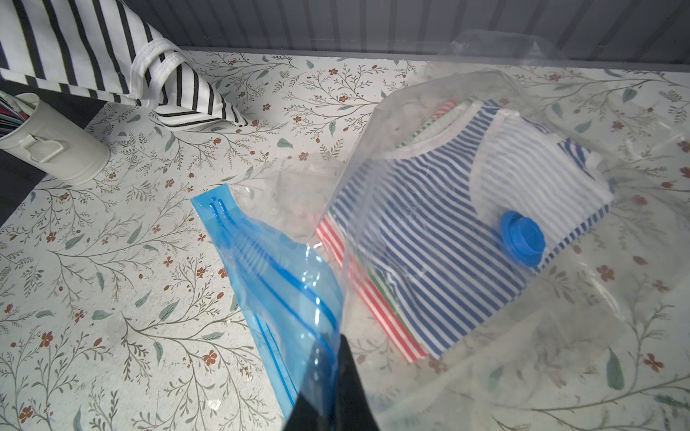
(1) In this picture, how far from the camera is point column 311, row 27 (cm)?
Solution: roughly 49.8cm
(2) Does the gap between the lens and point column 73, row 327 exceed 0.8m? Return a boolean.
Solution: false
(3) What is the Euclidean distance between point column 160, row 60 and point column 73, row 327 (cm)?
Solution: roughly 35.0cm
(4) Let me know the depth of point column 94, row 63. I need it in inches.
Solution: roughly 9.5in
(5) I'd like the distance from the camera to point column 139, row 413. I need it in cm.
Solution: roughly 27.5cm
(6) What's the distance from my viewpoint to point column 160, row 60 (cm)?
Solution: roughly 27.0cm
